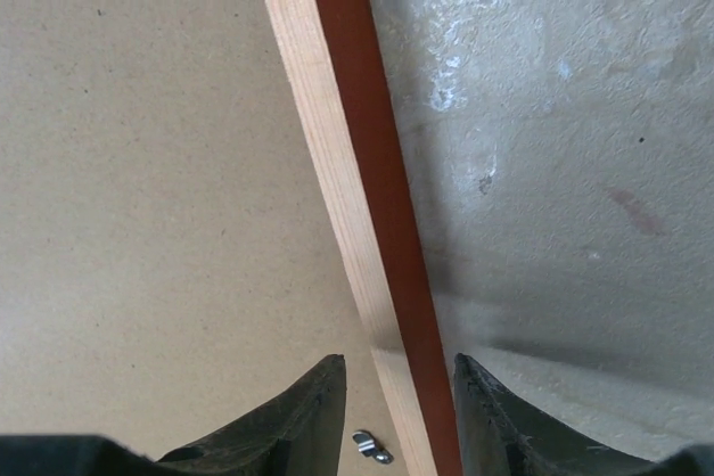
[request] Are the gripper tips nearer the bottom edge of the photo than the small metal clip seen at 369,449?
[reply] No.
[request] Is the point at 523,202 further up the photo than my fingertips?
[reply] Yes.
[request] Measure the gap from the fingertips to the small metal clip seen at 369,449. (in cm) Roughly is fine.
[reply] Approximately 7 centimeters.
